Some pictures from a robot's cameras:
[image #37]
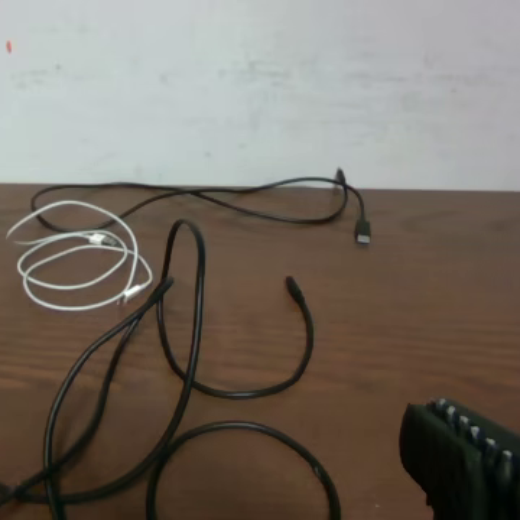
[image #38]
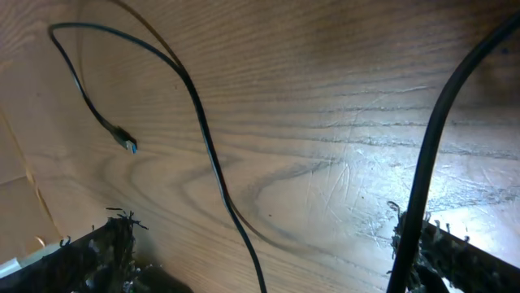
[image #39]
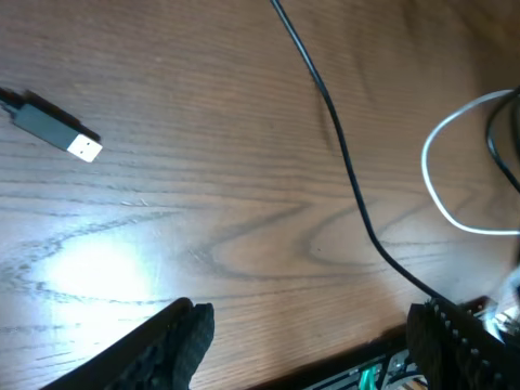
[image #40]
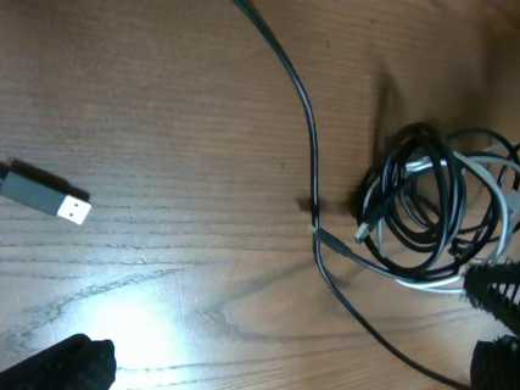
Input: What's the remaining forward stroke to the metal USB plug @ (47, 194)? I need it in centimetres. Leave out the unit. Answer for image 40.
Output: 11
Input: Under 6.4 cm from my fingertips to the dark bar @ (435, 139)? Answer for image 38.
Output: nope
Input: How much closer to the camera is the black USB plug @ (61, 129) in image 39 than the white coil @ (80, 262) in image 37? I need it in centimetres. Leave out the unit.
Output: 27
